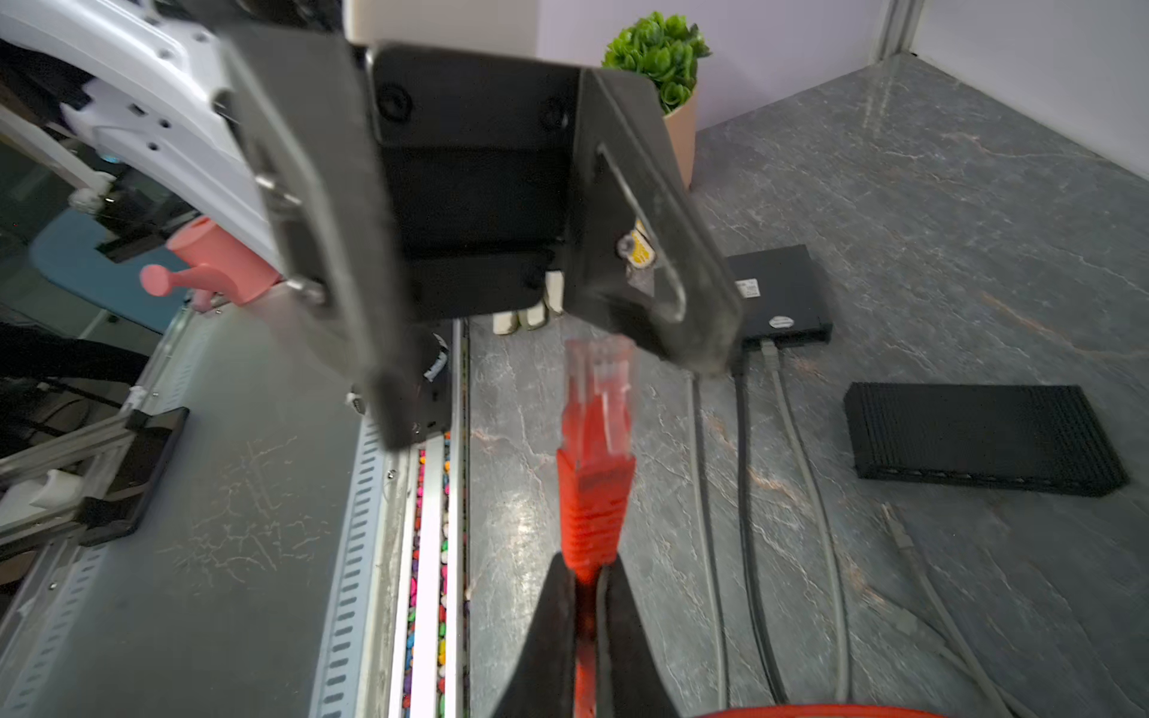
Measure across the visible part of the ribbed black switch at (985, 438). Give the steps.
Actual size ≈ 7.1 cm
Edges: (985, 487), (987, 384)
Size in the image = √((987 - 985)² + (487 - 384)²) = 103 px
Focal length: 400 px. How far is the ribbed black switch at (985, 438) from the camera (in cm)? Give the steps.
Distance = focal length × actual size / size in the image = 400 × 7.1 / 103 = 27.6 cm
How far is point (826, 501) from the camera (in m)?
0.31
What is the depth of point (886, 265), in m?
0.41
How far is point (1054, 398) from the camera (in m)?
0.28
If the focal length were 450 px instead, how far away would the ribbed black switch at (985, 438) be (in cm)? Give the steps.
Distance = focal length × actual size / size in the image = 450 × 7.1 / 103 = 31.0 cm
